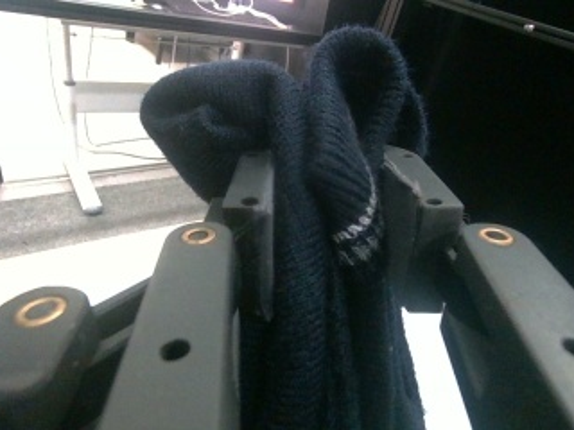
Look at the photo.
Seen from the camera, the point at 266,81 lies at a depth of 0.088 m.
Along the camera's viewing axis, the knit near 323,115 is 0.087 m out.
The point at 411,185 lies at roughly 0.085 m from the camera.
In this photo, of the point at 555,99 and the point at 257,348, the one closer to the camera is the point at 257,348.
